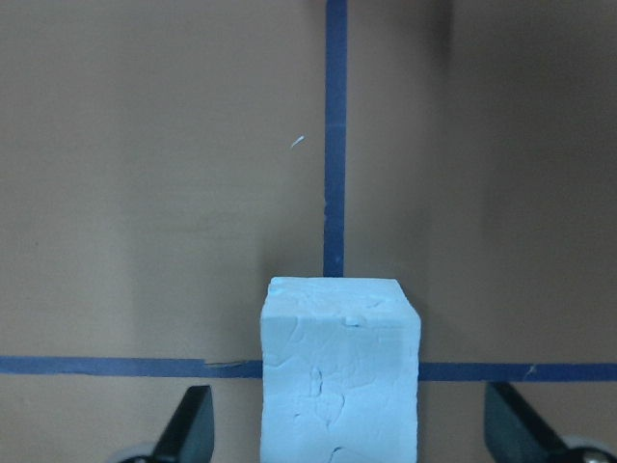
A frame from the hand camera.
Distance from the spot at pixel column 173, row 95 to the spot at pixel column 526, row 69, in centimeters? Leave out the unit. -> 16.3
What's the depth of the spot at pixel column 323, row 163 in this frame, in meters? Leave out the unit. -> 0.211
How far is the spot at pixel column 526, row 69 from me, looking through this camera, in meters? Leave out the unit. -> 0.203
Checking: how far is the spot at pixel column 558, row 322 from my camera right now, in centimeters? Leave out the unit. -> 22.0
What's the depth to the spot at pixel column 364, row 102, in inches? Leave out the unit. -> 8.1
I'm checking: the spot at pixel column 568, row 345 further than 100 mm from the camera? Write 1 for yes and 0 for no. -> 1
